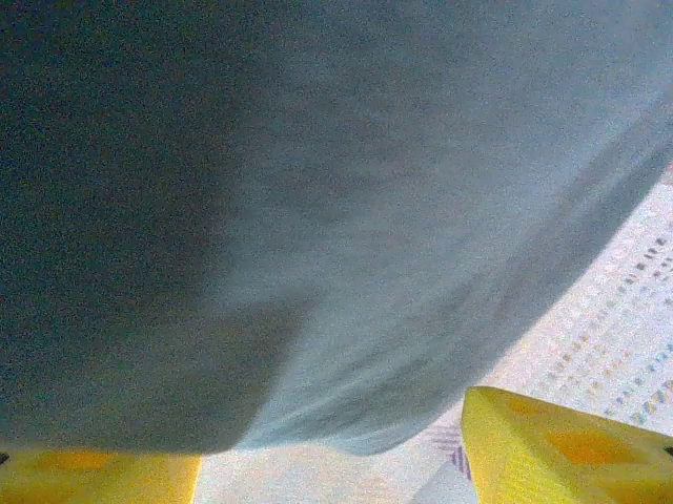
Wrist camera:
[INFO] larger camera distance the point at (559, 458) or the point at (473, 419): the point at (473, 419)
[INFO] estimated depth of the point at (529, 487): 65 mm
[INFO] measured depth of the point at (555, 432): 70 mm
